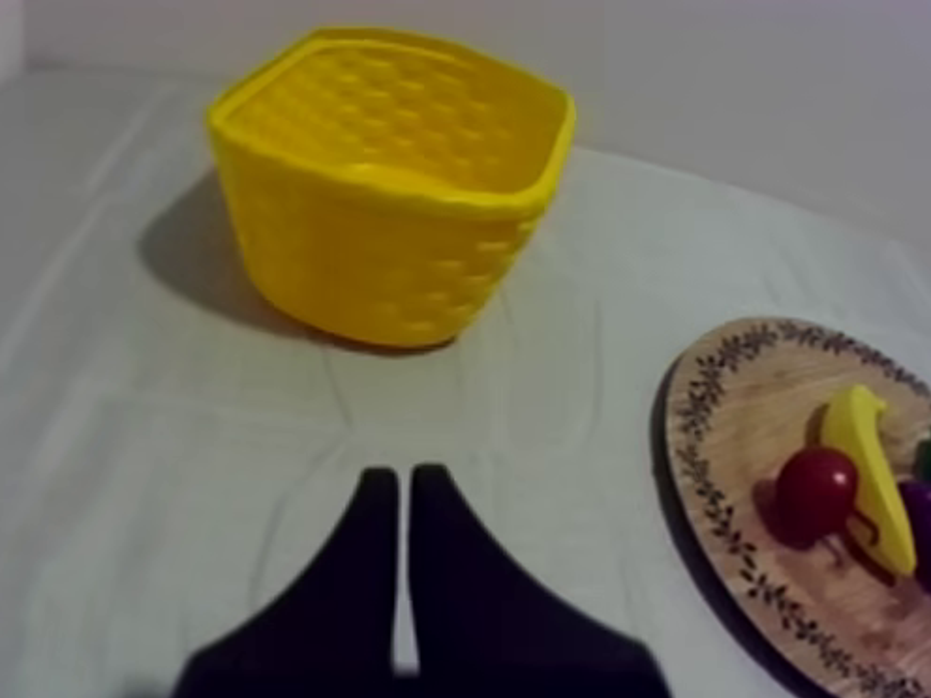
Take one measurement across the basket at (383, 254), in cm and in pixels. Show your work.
Actual size: about 17.9 cm
Opposite edges: (208, 127), (532, 235)
Size in the image = sqrt((532 - 208)^2 + (235 - 127)^2) = 342 px
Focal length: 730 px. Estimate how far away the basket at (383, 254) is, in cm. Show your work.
Depth = focal length * actual size / size in the image = 730 * 17.9 / 342 = 38.2 cm
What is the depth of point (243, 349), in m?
0.407
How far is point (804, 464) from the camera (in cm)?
34.5
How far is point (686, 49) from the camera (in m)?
0.599
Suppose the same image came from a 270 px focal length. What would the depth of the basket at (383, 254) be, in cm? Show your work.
Depth = focal length * actual size / size in the image = 270 * 17.9 / 342 = 14.1 cm
